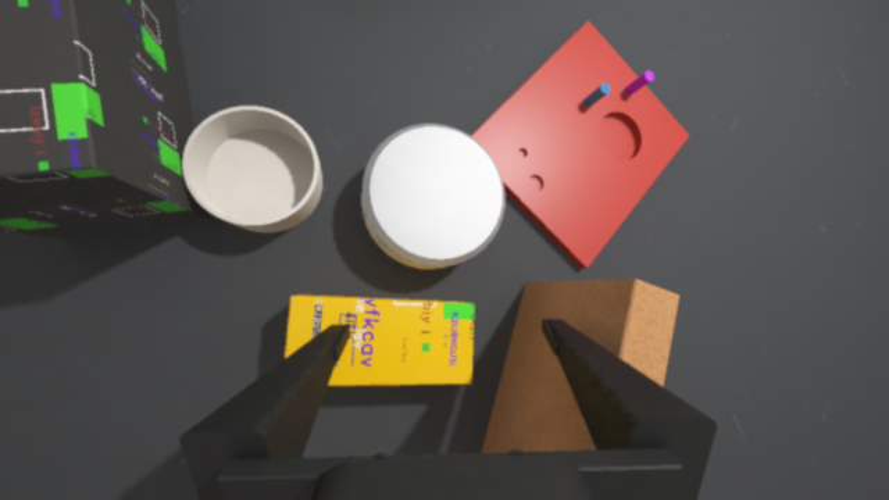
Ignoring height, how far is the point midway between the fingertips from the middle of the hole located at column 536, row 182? roughly 5 inches
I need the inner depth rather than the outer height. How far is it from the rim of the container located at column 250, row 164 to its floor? roughly 1 inch
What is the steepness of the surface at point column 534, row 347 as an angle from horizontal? roughly 90 degrees
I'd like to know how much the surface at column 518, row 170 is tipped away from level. roughly 0 degrees
